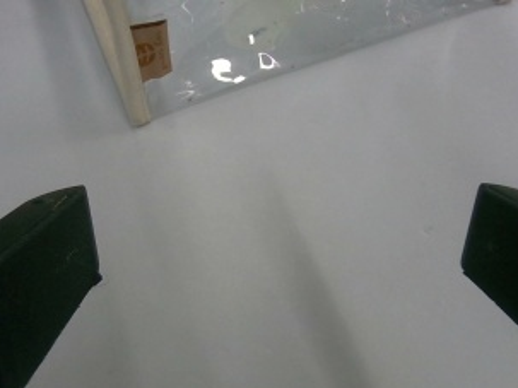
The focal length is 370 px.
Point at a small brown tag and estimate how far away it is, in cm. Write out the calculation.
Location: (147, 31)
Endpoints: (138, 53), (168, 46)
Span in the image = √((168 - 138)² + (53 - 46)²) = 31 px
Real span ≈ 1.5 cm
Depth = focal length · real span / span in the image = 370 · 1.5 / 31 = 17.9 cm
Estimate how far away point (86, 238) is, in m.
0.08
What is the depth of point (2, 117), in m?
0.22
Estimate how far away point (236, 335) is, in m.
0.17
